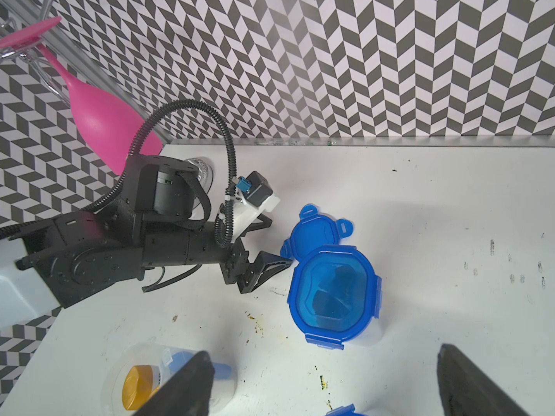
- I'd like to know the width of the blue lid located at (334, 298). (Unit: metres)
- 0.084 m.
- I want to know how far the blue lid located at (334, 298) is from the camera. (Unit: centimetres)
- 24.0 cm.
